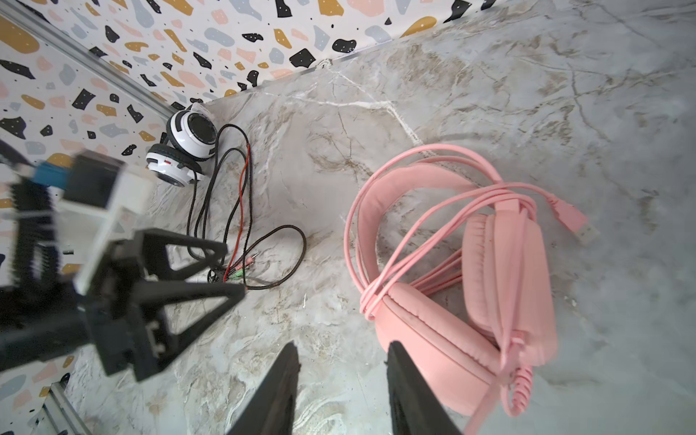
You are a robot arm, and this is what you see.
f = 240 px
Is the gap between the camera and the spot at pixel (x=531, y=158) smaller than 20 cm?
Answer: No.
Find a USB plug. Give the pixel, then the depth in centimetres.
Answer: (x=576, y=222), 20.7 cm
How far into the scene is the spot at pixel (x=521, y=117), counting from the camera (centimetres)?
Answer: 26.9 cm.
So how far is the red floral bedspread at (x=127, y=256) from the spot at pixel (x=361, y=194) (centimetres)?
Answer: I don't see the red floral bedspread anywhere in the frame.
